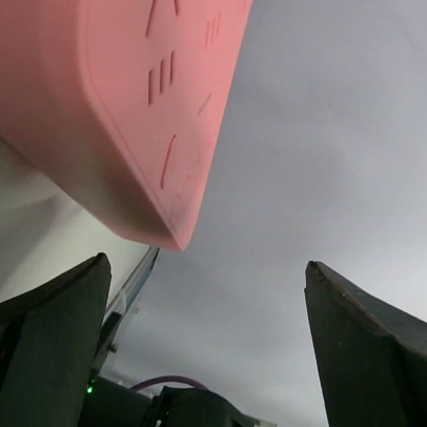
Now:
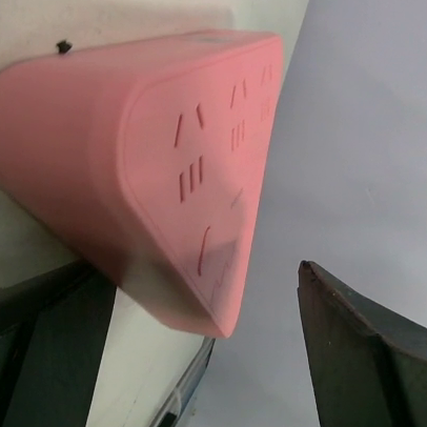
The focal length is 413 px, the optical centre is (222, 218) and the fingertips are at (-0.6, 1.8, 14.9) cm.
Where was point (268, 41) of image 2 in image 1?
out of view
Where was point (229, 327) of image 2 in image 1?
[186, 239]
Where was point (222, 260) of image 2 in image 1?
[185, 172]
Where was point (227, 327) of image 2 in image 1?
[184, 240]
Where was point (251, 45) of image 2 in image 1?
out of view
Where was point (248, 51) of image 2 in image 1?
out of view
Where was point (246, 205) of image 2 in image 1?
[213, 112]
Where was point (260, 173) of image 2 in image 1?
[229, 76]
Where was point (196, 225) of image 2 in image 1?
[162, 132]
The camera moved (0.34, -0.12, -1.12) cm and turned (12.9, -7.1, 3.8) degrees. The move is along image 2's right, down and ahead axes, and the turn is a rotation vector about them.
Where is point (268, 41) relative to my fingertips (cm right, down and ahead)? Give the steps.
Match in image 1: out of view, so can't triangulate
Depth ≈ 16.5 cm
Right of the camera = (x − centre x) × depth / focal length = (268 − 222) × 16.5 / 413 = 1.8 cm
Down from the camera = (y − centre y) × depth / focal length = (41 − 218) × 16.5 / 413 = -7.1 cm
Offset = (right, down, depth) − fingertips = (1.8, -7.1, 16.5) − (-0.6, 1.8, 14.9) = (2.4, -8.9, 1.6) cm
Is that point where the fingertips would close? no
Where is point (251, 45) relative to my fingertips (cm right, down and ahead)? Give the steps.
Match in image 1: out of view, so can't triangulate
Depth ≈ 14.1 cm
Right of the camera = (x − centre x) × depth / focal length = (251 − 222) × 14.1 / 413 = 1.0 cm
Down from the camera = (y − centre y) × depth / focal length = (45 − 218) × 14.1 / 413 = -5.9 cm
Offset = (right, down, depth) − fingertips = (1.0, -5.9, 14.1) − (-0.6, 1.8, 14.9) = (1.6, -7.7, -0.8) cm
Is that point where the fingertips would close? no
